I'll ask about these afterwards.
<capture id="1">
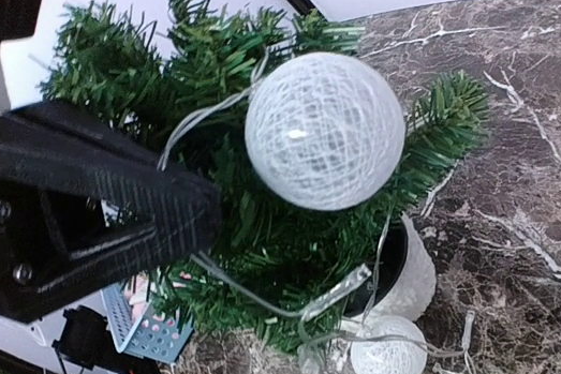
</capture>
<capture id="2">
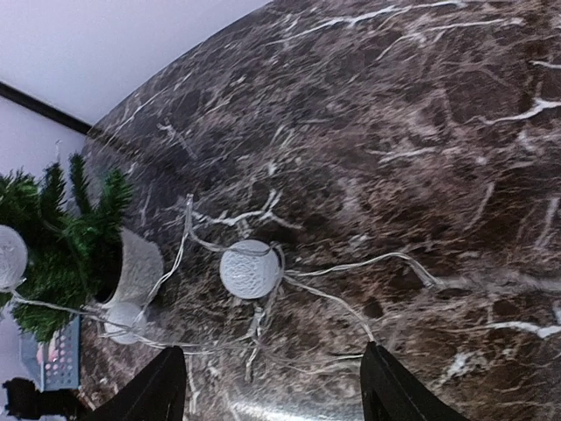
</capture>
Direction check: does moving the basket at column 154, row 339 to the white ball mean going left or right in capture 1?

right

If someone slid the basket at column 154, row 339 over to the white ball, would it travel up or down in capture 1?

up

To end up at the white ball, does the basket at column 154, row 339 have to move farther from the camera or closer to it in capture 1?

closer

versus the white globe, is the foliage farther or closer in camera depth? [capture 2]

farther

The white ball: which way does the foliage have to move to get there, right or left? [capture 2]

right

